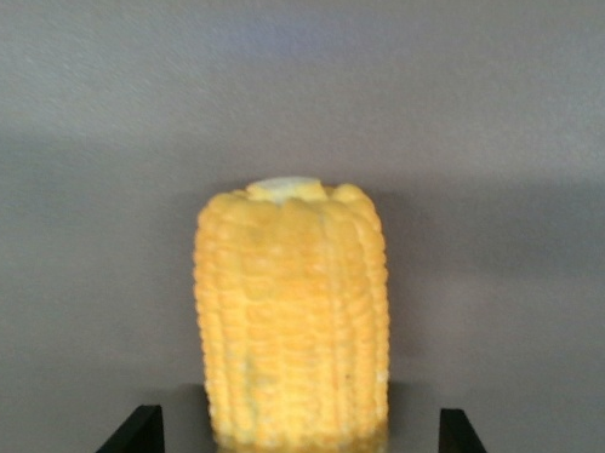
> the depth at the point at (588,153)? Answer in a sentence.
In camera coordinates, the point at (588,153) has a depth of 13.7 centimetres.
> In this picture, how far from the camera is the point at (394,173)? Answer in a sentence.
Judging by eye, the point at (394,173) is 14.3 centimetres from the camera.
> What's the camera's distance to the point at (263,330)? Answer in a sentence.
The camera depth at the point at (263,330) is 10.9 centimetres.
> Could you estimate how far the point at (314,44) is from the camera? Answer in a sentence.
Measured from the camera, the point at (314,44) is 13.8 centimetres away.
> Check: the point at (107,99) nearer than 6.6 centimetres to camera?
No.
